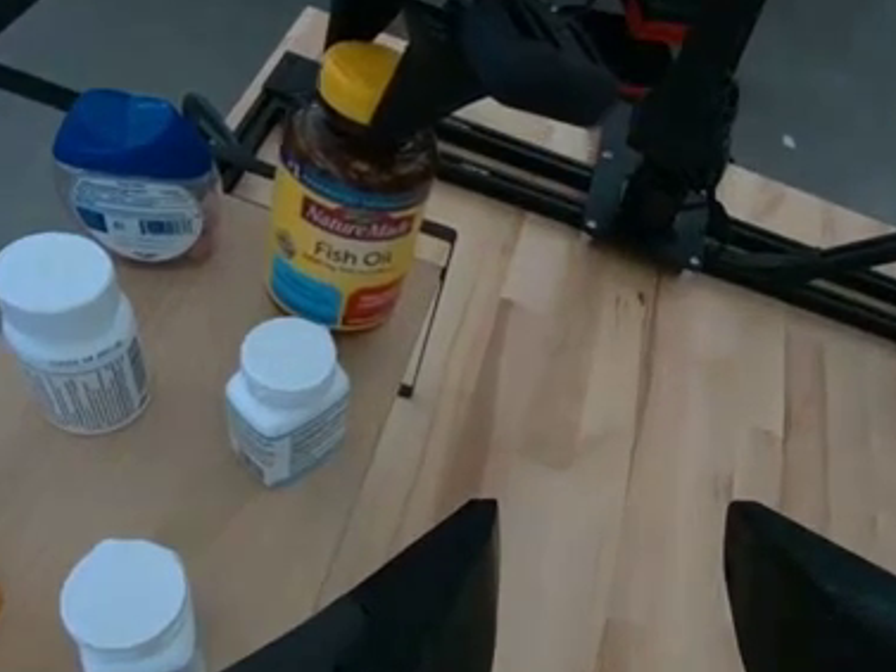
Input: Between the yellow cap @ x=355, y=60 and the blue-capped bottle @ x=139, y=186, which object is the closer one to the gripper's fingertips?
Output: yellow cap
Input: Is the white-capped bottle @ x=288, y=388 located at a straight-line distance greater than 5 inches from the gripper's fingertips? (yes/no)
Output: Yes
